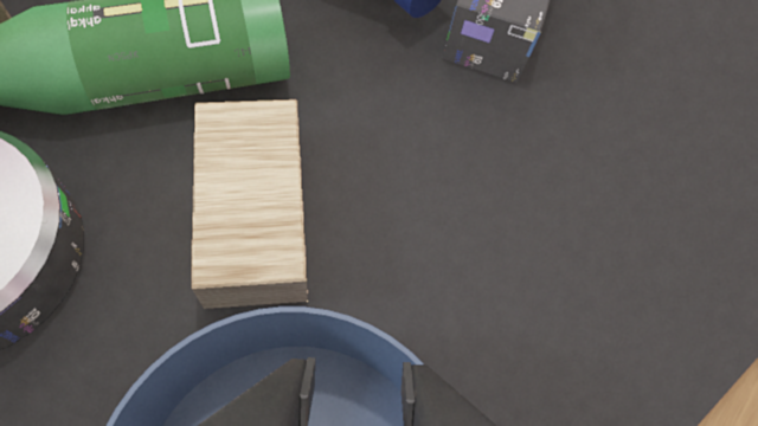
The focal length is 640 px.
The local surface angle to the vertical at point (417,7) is 0 deg.
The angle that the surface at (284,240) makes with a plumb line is 90 deg.
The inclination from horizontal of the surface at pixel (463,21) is 90 deg.
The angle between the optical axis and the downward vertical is 25 deg.
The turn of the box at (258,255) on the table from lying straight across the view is 84 deg.
